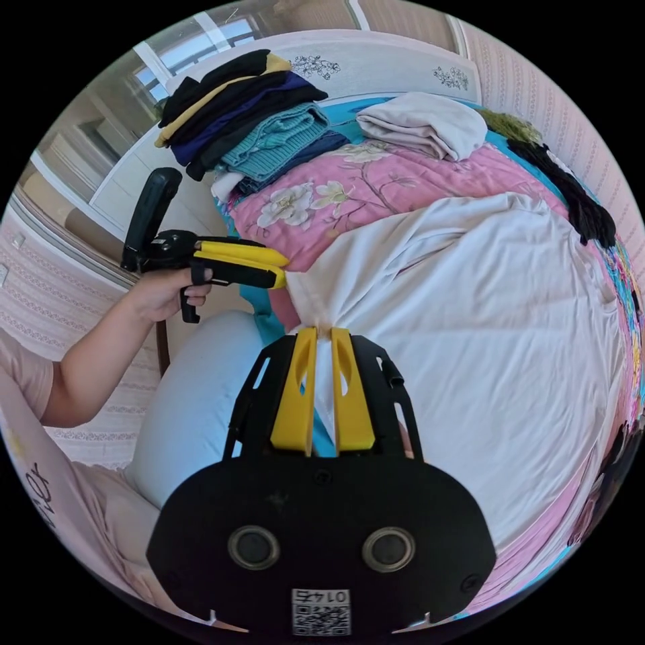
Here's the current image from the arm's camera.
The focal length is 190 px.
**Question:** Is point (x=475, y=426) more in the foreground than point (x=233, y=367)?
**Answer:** Yes.

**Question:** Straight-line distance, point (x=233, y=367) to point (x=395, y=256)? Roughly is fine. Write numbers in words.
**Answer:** Three hundred fifteen millimetres.

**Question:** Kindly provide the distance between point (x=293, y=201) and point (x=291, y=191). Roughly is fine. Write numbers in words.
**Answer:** Forty-six millimetres.

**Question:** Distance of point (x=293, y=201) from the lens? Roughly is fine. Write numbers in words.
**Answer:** Three hundred seventy-seven millimetres.

